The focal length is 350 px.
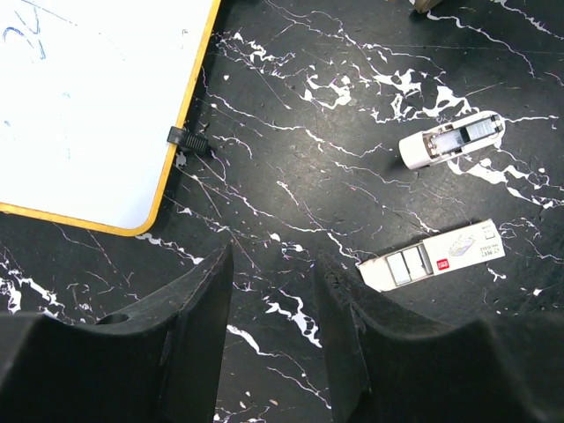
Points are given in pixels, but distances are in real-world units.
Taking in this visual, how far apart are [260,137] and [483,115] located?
182 mm

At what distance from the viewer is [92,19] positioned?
9.51 inches

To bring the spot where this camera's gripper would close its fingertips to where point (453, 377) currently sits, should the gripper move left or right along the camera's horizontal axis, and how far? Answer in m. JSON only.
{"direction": "right", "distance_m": 0.022}

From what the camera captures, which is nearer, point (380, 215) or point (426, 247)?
point (426, 247)

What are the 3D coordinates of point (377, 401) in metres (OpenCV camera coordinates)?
(0.019, 0.034, 0.063)

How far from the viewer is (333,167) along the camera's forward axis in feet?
0.965

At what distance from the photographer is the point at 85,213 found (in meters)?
0.261

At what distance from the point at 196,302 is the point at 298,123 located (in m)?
0.235

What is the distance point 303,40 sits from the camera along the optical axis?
29.4 centimetres

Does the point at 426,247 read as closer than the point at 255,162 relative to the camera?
Yes

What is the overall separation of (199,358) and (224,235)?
219mm

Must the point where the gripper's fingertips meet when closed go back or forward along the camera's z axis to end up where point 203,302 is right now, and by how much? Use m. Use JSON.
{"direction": "back", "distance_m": 0.057}

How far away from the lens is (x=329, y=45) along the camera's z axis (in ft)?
0.958

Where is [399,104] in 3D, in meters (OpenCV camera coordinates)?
(0.104, -0.091, 0.286)

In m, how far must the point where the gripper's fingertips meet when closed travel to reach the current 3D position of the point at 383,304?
0.069

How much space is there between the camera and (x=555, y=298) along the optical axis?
0.904ft

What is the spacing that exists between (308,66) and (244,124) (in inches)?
2.91

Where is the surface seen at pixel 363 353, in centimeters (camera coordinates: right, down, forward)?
(1.7, 2.6, 6.4)

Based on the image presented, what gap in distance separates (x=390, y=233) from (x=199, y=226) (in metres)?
0.166

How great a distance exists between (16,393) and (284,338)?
0.287 m

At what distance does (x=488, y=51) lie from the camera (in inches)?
10.91

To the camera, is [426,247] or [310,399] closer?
[426,247]

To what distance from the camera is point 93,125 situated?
0.253 metres

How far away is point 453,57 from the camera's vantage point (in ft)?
0.920

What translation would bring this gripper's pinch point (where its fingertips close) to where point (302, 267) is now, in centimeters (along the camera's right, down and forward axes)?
(2.5, 2.7, 15.0)
